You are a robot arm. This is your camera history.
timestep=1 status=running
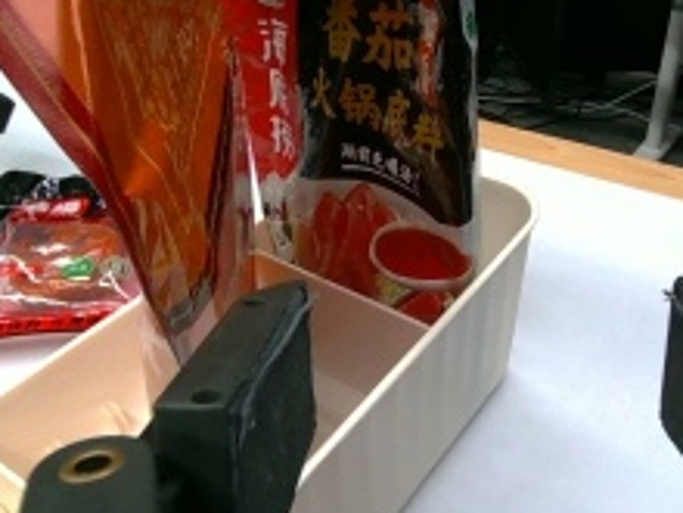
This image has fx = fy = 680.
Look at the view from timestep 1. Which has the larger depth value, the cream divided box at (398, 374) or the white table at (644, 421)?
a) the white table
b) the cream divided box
a) the white table
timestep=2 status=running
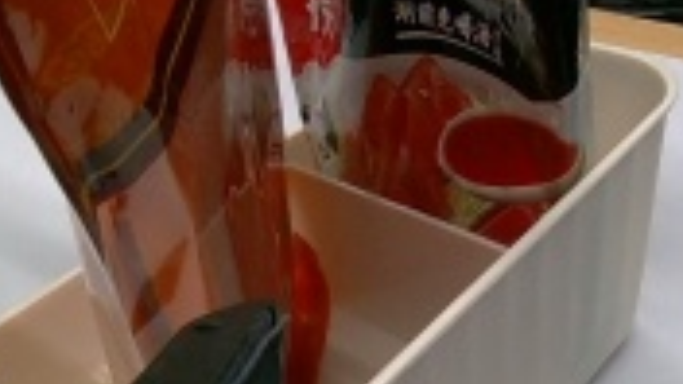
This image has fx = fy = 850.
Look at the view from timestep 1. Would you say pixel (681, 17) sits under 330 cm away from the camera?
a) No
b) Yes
b) Yes
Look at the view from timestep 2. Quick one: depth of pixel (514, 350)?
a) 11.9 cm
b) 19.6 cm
b) 19.6 cm
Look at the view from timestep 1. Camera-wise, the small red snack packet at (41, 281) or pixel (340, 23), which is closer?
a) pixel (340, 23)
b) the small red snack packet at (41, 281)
a) pixel (340, 23)
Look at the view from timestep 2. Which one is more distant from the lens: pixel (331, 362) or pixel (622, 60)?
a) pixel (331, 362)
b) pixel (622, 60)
a) pixel (331, 362)
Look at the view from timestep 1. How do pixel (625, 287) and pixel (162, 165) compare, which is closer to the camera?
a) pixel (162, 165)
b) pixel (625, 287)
a) pixel (162, 165)
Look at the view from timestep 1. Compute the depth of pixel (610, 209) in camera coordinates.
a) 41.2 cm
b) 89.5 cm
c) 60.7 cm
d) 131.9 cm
a) 41.2 cm
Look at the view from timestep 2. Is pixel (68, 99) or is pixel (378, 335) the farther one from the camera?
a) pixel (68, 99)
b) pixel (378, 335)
b) pixel (378, 335)
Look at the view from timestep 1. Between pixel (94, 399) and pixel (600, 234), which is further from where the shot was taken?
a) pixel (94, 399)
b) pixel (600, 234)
b) pixel (600, 234)
